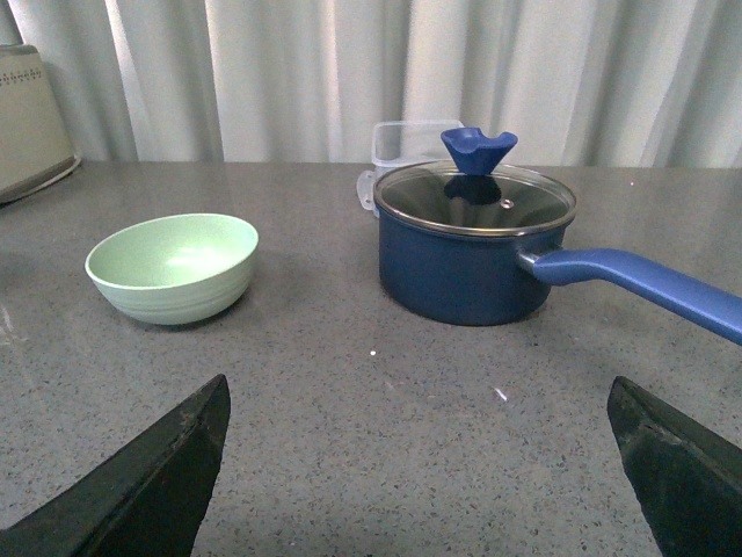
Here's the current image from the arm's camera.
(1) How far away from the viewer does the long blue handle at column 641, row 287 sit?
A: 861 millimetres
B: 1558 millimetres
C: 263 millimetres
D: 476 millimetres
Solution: C: 263 millimetres
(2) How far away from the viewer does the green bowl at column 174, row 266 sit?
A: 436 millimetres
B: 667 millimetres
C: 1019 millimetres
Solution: A: 436 millimetres
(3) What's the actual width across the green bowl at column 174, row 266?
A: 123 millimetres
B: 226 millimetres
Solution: A: 123 millimetres
